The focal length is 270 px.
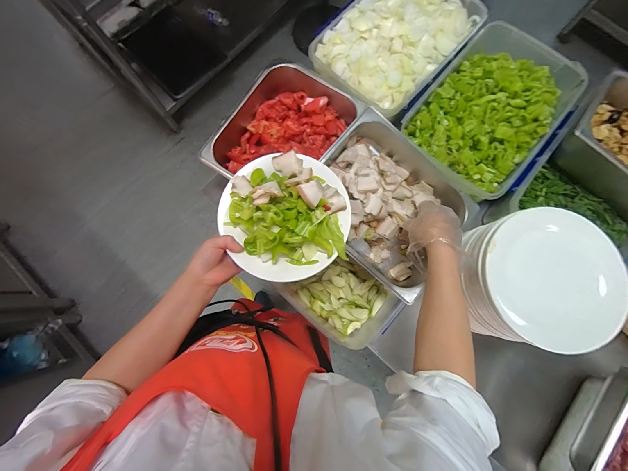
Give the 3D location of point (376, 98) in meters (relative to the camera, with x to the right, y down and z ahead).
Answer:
(0.155, -0.337, 0.662)

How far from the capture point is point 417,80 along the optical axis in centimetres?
69.7

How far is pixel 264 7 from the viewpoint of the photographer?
2.079m

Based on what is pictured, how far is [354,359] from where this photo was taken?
1.357m

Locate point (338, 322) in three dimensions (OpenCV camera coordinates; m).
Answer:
(0.060, 0.209, 0.641)

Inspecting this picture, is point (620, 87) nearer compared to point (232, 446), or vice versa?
point (232, 446)

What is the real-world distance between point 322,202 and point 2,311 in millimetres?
1462

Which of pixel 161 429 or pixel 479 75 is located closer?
pixel 161 429

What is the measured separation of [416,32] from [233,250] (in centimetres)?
75.1

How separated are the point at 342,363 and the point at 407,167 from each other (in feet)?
3.789

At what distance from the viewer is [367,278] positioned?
2.191ft

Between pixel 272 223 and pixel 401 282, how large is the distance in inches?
12.71

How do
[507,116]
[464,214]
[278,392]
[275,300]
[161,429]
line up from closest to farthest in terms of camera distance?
[161,429] < [278,392] < [464,214] < [507,116] < [275,300]

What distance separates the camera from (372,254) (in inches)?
23.95

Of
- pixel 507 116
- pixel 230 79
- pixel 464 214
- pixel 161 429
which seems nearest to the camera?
pixel 161 429

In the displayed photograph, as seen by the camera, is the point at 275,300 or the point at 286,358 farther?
the point at 275,300

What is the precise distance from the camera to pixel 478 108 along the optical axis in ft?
2.169

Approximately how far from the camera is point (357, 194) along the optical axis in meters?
0.563

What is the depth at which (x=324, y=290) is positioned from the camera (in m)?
0.664

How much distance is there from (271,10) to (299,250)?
2431 millimetres

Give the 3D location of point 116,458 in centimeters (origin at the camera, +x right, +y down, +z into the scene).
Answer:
(-15.6, 17.7, 21.2)

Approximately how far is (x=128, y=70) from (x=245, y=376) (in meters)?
2.669

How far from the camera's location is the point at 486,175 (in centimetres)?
66.1
